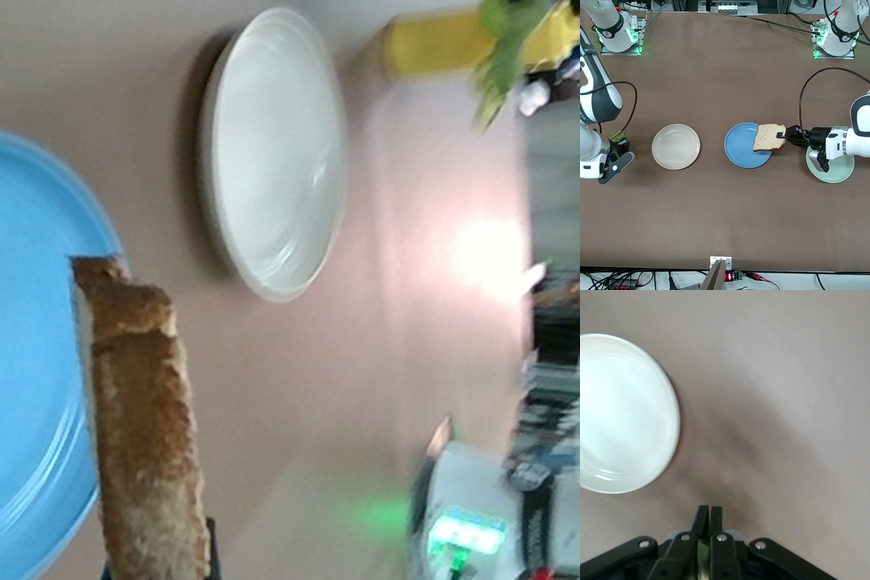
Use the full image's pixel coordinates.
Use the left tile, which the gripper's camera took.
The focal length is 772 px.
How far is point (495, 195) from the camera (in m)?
1.313
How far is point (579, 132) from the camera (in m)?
1.944
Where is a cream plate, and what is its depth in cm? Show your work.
Position in the image: (273, 152)
Opposite edges: (272, 8), (272, 300)
Apparent span = 300 - 8 = 292 px
Real span ≈ 20.7 cm
Distance from the camera = focal length · real span / apparent span = 772 · 20.7 / 292 = 54.7 cm
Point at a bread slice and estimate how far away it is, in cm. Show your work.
Position in the image: (144, 421)
Opposite edges: (94, 438), (194, 426)
Apparent span = √((194 - 94)² + (438 - 426)²) = 101 px
Real span ≈ 1.7 cm
Distance from the camera = focal length · real span / apparent span = 772 · 1.7 / 101 = 13.0 cm
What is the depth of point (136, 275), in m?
0.449
